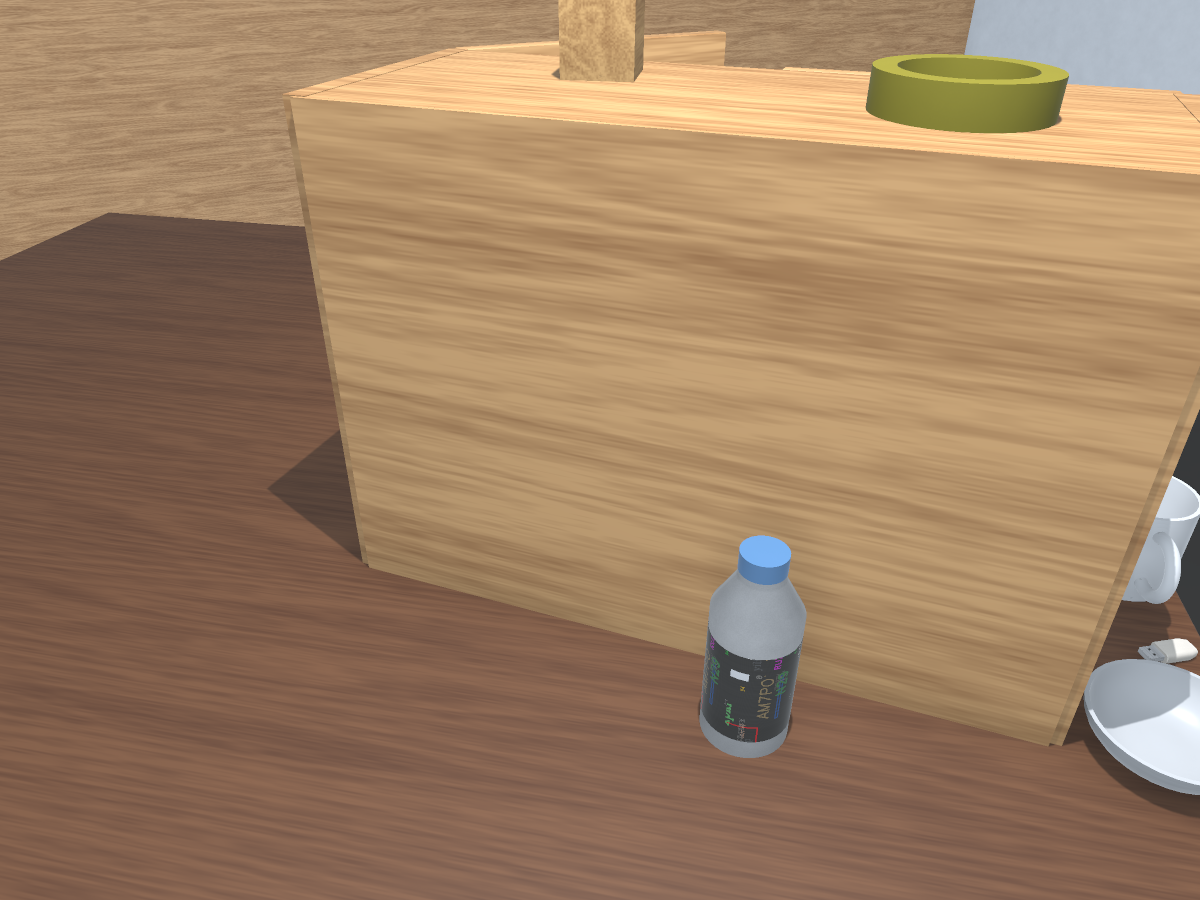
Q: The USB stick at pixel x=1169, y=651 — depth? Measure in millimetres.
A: I'd say 643 mm.
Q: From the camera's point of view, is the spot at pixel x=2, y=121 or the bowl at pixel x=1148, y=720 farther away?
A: The spot at pixel x=2, y=121 is more distant.
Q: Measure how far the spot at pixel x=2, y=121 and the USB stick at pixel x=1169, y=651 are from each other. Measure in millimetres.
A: Approximately 2968 mm.
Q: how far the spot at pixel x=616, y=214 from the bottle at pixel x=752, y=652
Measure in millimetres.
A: It's about 266 mm.
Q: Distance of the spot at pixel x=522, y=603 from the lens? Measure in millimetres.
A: 691 mm from the camera.
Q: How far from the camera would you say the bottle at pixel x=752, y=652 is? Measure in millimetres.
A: Its depth is about 525 mm.
